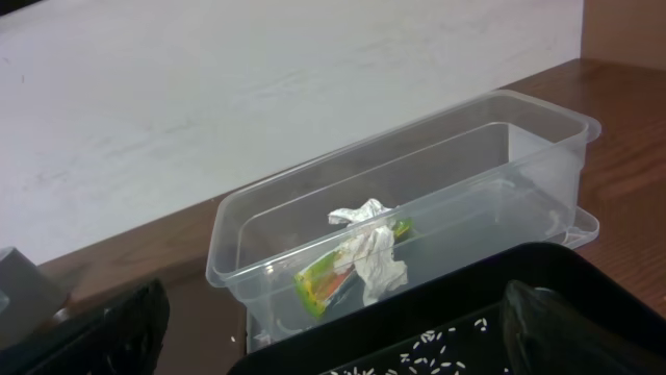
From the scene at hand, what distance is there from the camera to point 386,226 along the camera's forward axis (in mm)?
256

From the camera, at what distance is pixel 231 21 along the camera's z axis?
51.5 cm

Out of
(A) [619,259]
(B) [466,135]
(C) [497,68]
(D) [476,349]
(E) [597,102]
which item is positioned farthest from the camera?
(C) [497,68]

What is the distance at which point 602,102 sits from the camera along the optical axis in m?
0.468

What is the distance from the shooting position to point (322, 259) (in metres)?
0.255

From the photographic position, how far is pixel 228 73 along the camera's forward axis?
1.787 ft

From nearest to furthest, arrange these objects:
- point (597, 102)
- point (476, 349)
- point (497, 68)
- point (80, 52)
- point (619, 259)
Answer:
point (476, 349) → point (619, 259) → point (597, 102) → point (80, 52) → point (497, 68)

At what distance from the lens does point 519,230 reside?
0.283 metres

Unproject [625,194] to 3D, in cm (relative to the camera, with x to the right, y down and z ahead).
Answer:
(28.1, 0.8, 31.7)

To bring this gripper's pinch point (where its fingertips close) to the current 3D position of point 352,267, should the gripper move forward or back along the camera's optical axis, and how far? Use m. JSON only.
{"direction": "forward", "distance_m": 0.179}

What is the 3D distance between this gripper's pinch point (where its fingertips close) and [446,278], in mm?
183

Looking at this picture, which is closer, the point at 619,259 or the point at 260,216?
the point at 619,259

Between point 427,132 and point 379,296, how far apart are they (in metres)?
0.179

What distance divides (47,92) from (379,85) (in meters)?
0.530

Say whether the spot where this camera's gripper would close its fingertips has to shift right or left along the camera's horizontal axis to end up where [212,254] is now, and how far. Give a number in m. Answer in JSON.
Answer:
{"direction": "left", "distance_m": 0.094}

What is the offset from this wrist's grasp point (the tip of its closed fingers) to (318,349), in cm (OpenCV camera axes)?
(-0.8, 8.9, 16.1)

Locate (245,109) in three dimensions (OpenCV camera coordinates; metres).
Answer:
(-0.144, -0.129, 0.572)

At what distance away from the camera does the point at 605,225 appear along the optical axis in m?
0.295

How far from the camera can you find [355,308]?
0.952 feet

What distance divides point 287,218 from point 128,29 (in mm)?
393

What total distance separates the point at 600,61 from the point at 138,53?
768mm

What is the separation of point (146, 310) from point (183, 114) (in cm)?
53.6

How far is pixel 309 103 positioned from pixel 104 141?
348 mm

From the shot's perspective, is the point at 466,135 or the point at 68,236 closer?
the point at 466,135

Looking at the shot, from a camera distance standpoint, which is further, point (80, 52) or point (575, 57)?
point (575, 57)

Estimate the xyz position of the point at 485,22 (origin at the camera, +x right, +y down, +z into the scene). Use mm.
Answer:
(265, -279, 572)

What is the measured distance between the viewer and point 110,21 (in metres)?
0.493
